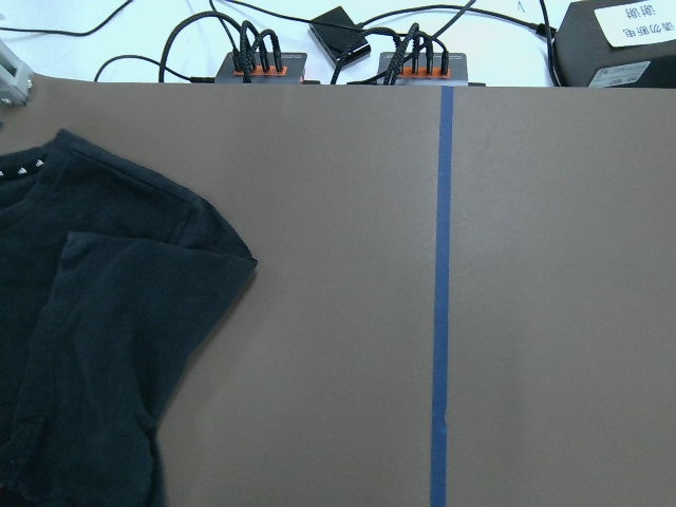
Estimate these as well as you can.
How far from the camera would you say pixel [45, 231] is?

0.400 m

Estimate how far from the lens pixel [137, 440] is.

0.321 m

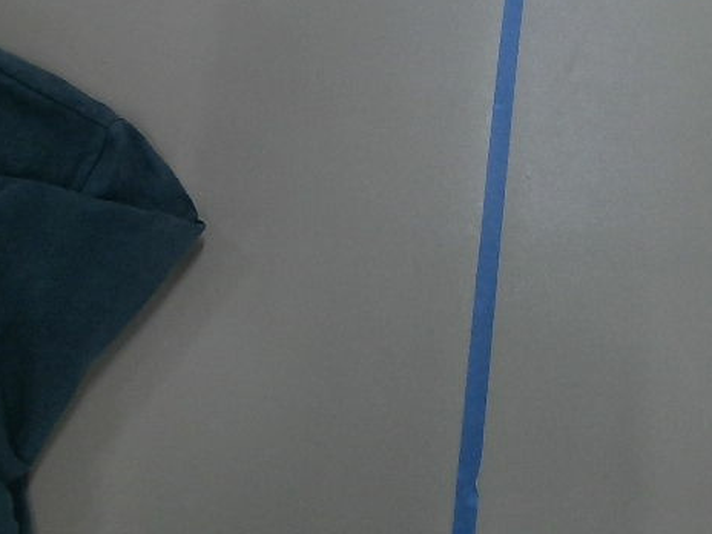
How far from the camera would you say pixel [209, 263] is?

0.353 m

Estimate how far from the lens pixel [65, 533] is.

0.323 m

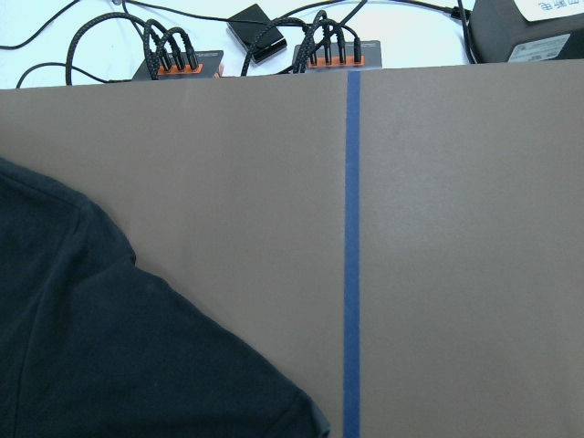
How far from the camera would you say pixel [441, 143] is?

0.306 m

Estimate how far from the lens pixel [224, 355] is.

0.269 m

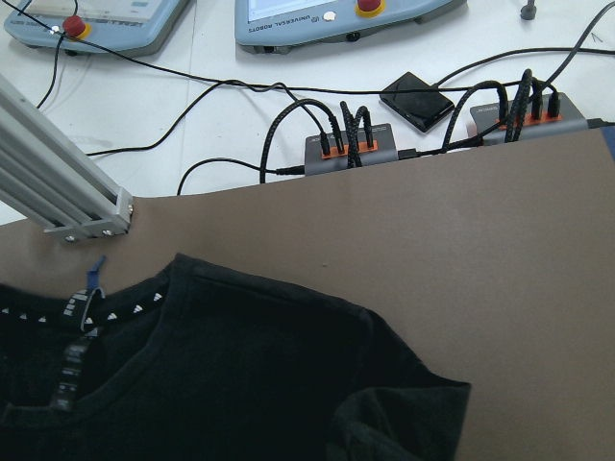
How far from the camera would you say pixel [545, 341] is?

0.270 m

Estimate how far from the lens pixel [528, 443] is.

0.247 m

